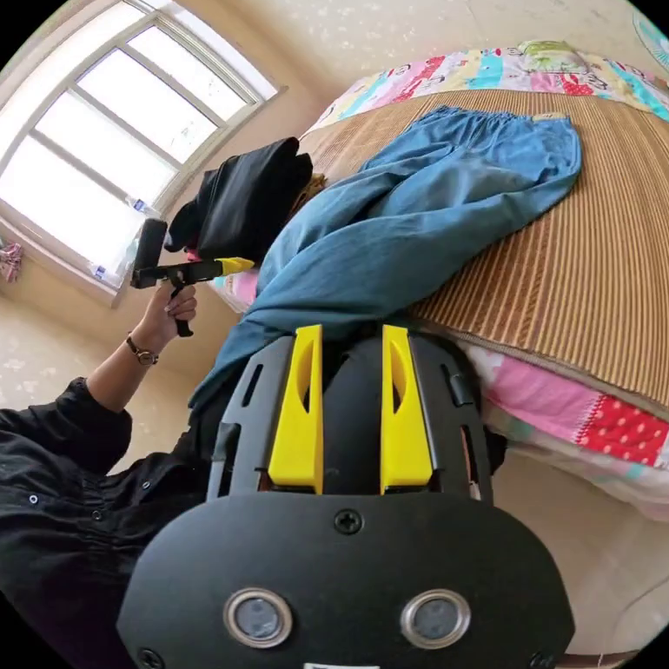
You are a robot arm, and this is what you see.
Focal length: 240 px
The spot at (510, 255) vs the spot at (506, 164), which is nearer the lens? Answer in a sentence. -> For the spot at (510, 255) versus the spot at (506, 164), closer to the camera is the spot at (510, 255).
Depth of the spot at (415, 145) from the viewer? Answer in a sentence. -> From where the picture was taken, the spot at (415, 145) is about 47.2cm away.
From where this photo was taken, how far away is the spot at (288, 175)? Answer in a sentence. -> The distance from the camera to the spot at (288, 175) is 59.5cm.
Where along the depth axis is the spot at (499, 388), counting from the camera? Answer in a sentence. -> The z-distance from the camera to the spot at (499, 388) is 23.9cm.
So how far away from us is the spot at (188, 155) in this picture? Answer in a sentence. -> Seen from the camera, the spot at (188, 155) lies at a depth of 132.1cm.
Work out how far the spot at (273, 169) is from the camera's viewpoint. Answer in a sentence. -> Relative to the camera, the spot at (273, 169) sits at a depth of 55.5cm.
